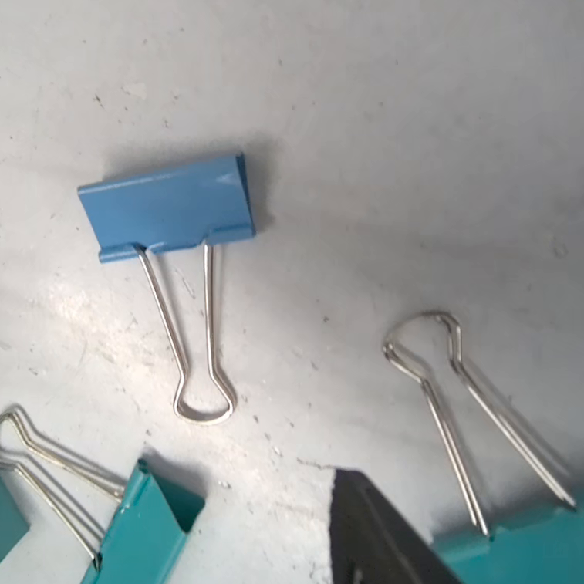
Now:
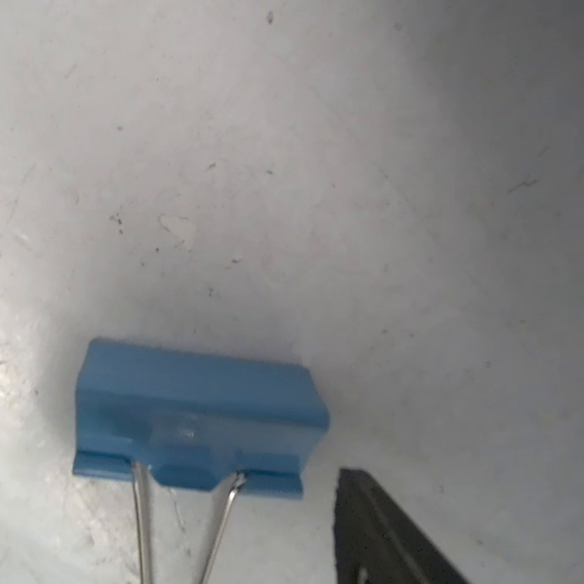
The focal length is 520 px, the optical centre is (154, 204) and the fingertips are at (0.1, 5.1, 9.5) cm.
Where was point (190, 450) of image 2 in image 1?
[174, 232]
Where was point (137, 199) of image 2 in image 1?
[106, 81]
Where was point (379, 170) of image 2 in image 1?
out of view
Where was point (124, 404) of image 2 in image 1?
[123, 215]
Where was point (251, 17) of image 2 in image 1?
out of view
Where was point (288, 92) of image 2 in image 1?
out of view
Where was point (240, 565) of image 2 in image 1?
[241, 313]
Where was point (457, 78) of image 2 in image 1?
out of view
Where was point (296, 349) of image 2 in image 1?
[234, 142]
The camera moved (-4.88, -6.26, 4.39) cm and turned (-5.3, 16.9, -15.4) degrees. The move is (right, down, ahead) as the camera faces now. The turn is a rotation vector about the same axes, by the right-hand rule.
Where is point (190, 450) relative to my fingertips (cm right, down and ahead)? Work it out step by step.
Same point in image 1: (174, 232)
Lens distortion: small
With the camera's turn undone = (174, 232) rotated by (5.3, -16.9, 15.4) degrees = (17, 168)
Shift in y = 168 - 450 = -282 px
Pixels from centre = 168 - 204 = -36 px
Depth = (focal length * move down - pixels from centre * move ahead) / shift = (520 * (-6.26) - (-36) * 4.39) / (-282) = (-3255.2 - (-158.04)) / (-282) = -3097.16 / (-282) = 11.0 cm
Right of the camera ≈ 0.8 cm
Down from the camera ≈ 4.9 cm
Offset = (right, down, depth) - fingertips = (0.8, 4.9, 11.0) - (0.1, 5.1, 9.5) = (0.7, -0.2, 1.5) cm
Is that point where the fingertips would close? maybe
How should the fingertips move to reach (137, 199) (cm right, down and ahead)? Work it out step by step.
Same point in image 1: (106, 81)
Lens distortion: small
With the camera's turn undone = (106, 81) rotated by (5.3, -16.9, 15.4) degrees = (-14, -12)
Shift in y = -12 - 199 = -211 px
Pixels from centre = -12 - 204 = -216 px
Depth = (focal length * move down - pixels from centre * move ahead) / shift = (520 * (-6.26) - (-216) * 4.39) / (-211) = (-3255.2 - (-948.24)) / (-211) = -2306.96 / (-211) = 10.9 cm
Right of the camera = (x - centre x) * depth / focal length = (137 - 154) * 10.9 / 520 = -0.4 cm
Down from the camera = (y - centre y) * depth / focal length = (199 - 204) * 10.9 / 520 = -0.1 cm
Offset = (right, down, depth) - fingertips = (-0.4, -0.1, 10.9) - (0.1, 5.1, 9.5) = (-0.5, -5.2, 1.4) cm
Is that point where the fingertips would close? no
